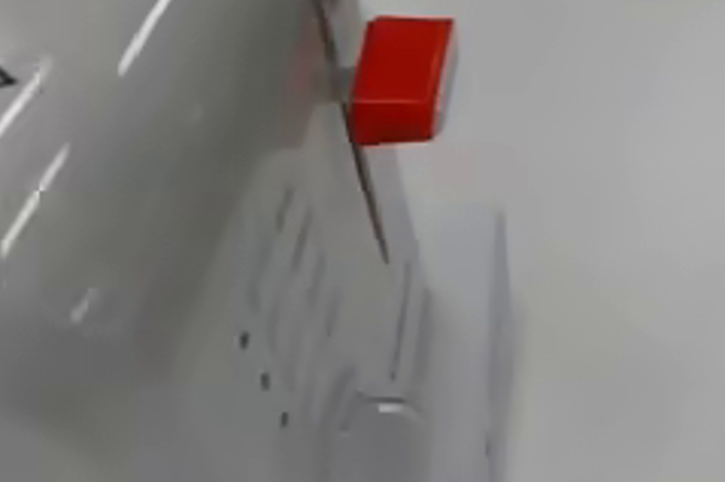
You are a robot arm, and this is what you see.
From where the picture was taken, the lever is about 8 inches away.
